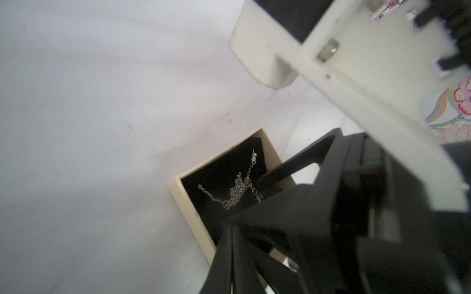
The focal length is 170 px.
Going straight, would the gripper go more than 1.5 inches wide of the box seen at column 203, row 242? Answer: no
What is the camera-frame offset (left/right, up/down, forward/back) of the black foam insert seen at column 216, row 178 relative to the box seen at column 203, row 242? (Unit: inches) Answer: 0.3 inches right, then 1.5 inches up, then 0.3 inches forward
